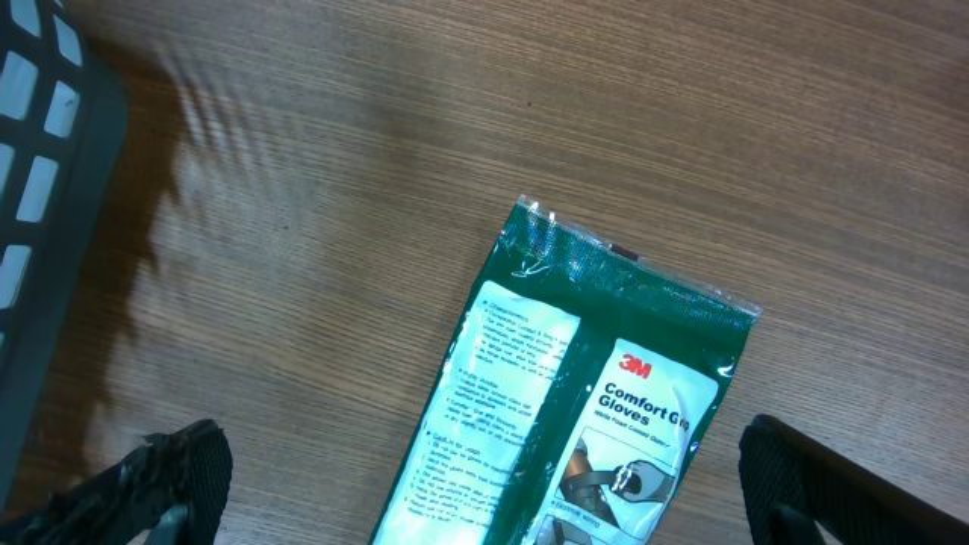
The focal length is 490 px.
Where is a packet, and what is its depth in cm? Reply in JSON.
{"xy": [597, 347], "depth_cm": 24.2}
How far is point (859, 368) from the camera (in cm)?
26.3
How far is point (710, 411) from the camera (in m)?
0.247
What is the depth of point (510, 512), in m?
0.238
